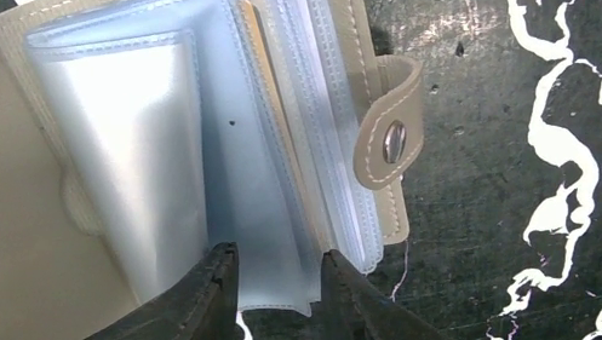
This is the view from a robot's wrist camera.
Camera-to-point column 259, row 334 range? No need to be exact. Around 20 centimetres.
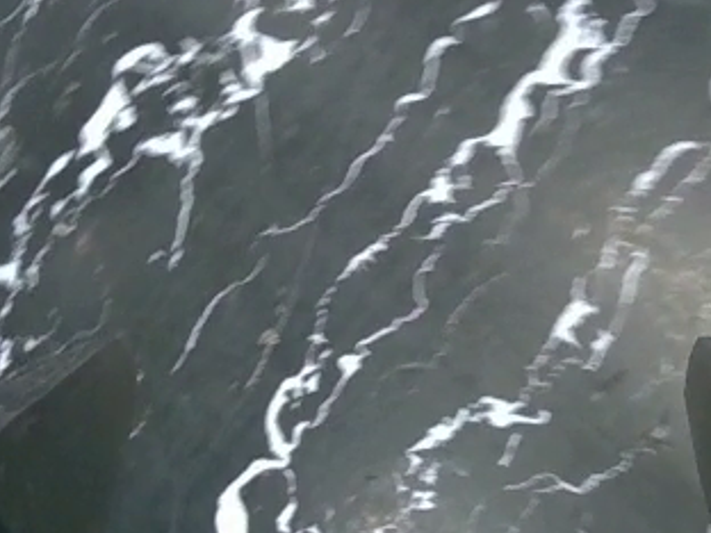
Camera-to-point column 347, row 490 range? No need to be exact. Around 35 centimetres.
